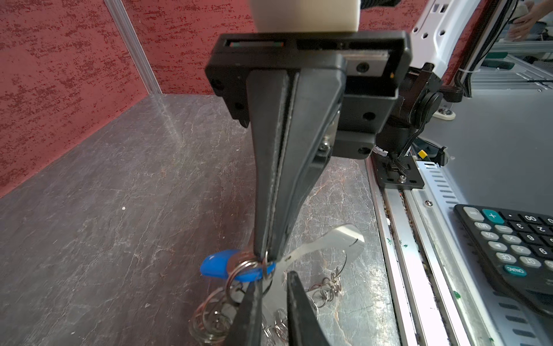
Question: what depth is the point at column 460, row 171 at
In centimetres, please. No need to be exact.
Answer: I'd estimate 35 cm.

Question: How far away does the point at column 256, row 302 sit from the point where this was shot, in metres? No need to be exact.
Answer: Approximately 0.08 m.

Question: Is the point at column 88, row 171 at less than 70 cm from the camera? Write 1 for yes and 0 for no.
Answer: 1

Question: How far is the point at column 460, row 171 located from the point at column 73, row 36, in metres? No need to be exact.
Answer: It's about 0.94 m.

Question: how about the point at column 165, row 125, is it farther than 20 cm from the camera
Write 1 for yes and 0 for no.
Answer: 1

